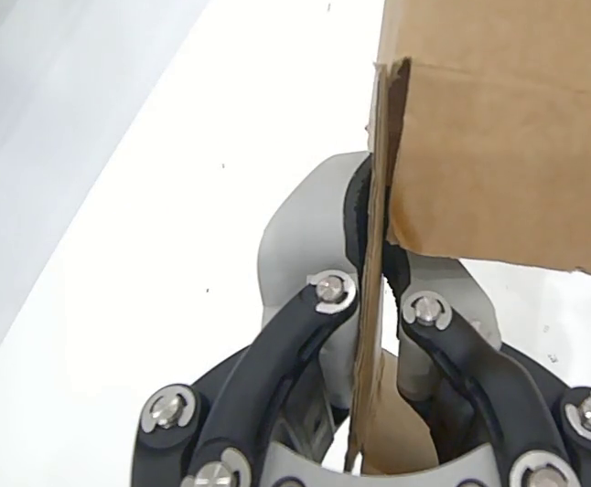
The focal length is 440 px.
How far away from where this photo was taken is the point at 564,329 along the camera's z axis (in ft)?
0.83

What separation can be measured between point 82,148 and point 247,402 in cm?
162.9

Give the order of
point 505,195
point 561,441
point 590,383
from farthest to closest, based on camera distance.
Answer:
point 590,383
point 505,195
point 561,441

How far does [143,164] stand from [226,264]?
0.15 meters

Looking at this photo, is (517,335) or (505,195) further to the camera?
(517,335)

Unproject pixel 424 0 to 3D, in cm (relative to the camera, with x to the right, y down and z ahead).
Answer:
(2.2, -4.3, 7.1)

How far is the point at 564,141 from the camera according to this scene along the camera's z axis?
0.08 meters

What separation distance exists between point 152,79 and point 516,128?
1.54m

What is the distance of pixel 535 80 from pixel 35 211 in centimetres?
172.6

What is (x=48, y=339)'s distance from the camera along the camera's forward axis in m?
0.45

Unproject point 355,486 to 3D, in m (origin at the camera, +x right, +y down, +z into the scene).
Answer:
(0.008, 0.034, 0.065)

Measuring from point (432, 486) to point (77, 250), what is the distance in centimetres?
45.7

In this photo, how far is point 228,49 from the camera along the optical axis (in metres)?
0.43

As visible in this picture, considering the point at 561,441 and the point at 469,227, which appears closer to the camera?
the point at 561,441

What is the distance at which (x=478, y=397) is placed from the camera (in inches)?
2.82

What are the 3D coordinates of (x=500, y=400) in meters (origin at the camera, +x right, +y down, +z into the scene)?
(0.033, 0.026, 0.069)

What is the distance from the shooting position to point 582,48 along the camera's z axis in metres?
0.07

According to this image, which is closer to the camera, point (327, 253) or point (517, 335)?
point (327, 253)

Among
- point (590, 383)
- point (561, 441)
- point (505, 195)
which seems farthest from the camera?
point (590, 383)

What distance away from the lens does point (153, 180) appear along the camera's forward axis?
0.44 m

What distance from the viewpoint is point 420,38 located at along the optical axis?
7.2 cm

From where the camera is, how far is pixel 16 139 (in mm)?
1688

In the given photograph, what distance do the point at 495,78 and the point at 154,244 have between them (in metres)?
0.38
